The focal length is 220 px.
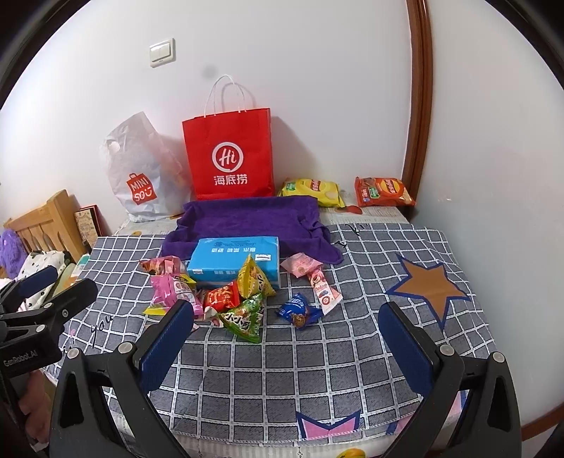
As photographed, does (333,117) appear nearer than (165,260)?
No

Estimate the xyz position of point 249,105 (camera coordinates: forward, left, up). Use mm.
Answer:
(538, 108, 387)

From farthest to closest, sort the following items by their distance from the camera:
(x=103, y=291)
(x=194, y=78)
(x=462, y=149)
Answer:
(x=194, y=78)
(x=462, y=149)
(x=103, y=291)

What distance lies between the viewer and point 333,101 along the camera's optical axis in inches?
21.32

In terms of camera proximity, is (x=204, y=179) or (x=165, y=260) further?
(x=204, y=179)

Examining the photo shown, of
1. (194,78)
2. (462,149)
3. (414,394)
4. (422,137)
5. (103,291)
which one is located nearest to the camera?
(414,394)

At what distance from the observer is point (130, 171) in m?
0.468

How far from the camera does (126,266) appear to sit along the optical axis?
16.13 inches

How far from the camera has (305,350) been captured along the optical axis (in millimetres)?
273

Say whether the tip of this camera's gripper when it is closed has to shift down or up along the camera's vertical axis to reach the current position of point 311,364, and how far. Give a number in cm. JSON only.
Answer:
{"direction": "down", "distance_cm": 13.3}

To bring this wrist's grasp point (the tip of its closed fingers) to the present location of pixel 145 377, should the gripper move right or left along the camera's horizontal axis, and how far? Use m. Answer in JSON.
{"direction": "left", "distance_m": 0.052}

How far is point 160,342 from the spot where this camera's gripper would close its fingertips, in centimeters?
7.9

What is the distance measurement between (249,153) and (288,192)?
6.13 inches

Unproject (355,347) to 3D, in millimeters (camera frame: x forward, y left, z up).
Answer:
(270, -97, -154)

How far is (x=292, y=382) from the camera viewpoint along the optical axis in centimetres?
23.9

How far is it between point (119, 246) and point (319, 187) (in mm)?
597

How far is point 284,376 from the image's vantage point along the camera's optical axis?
0.245m

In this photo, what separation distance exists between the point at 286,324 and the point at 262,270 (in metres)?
0.091

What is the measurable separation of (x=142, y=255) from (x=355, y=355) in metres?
0.491

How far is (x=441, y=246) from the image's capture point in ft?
1.536

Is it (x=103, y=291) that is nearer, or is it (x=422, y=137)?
(x=103, y=291)

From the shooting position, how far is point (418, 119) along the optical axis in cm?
52.6

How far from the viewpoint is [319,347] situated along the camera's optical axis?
0.901 ft

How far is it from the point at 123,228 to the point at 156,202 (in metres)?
0.161

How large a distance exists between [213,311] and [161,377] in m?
0.243

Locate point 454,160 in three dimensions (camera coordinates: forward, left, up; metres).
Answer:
(0.438, -0.468, 0.218)

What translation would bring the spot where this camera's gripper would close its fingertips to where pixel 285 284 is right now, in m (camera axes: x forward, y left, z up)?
(0.250, 0.003, -0.044)
